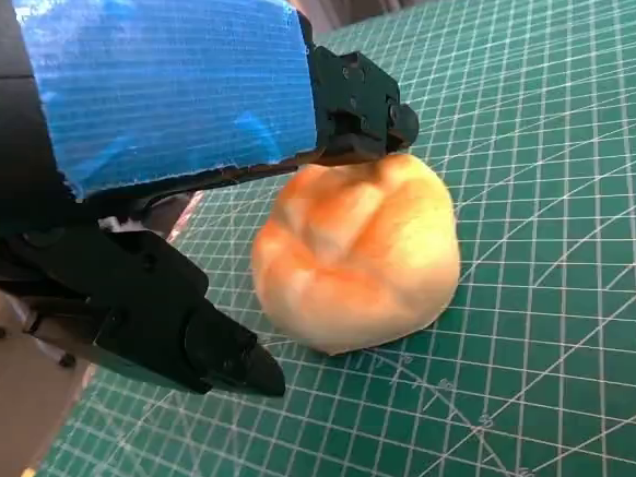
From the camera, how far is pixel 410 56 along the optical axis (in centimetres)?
26.2

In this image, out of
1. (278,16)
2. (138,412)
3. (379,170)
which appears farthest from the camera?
(138,412)

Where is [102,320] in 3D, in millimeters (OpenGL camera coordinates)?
(-39, -15, -75)

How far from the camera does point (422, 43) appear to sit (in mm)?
265

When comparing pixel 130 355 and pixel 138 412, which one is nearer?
pixel 130 355

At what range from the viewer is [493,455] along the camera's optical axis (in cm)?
11.8

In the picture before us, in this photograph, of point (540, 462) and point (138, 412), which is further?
point (138, 412)

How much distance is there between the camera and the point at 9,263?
64mm

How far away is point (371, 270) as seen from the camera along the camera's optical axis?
131 millimetres

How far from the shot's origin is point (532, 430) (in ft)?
0.384

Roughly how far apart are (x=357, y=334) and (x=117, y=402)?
0.410 feet

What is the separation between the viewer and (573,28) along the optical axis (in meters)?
0.211

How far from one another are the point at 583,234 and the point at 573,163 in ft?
0.112

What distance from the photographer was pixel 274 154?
75 mm

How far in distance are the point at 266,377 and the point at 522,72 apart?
7.46 inches

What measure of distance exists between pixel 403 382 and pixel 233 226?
132mm

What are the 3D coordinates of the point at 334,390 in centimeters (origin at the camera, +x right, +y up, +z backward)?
(0.6, -5.3, -15.0)

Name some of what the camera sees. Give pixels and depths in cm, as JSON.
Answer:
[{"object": "bread roll", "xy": [355, 253], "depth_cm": 13.3}]
